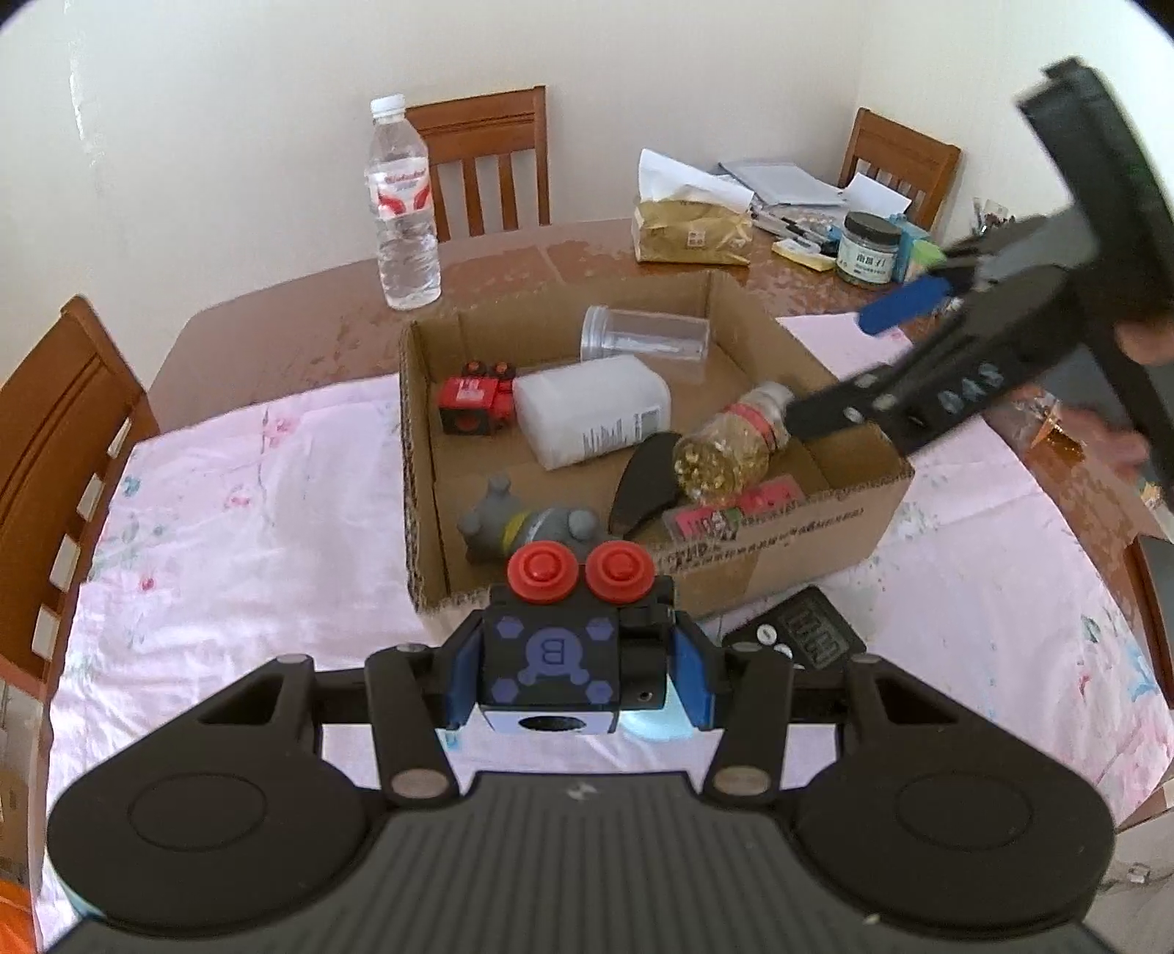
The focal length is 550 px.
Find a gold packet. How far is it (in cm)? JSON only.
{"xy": [688, 230], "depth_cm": 54.3}
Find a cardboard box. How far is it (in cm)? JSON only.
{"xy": [799, 541], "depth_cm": 24.9}
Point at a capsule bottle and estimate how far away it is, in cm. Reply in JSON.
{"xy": [725, 451], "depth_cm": 27.4}
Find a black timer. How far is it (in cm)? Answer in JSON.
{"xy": [796, 635], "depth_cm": 26.5}
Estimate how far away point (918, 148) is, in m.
0.979
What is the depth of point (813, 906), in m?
0.038
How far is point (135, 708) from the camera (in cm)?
23.0
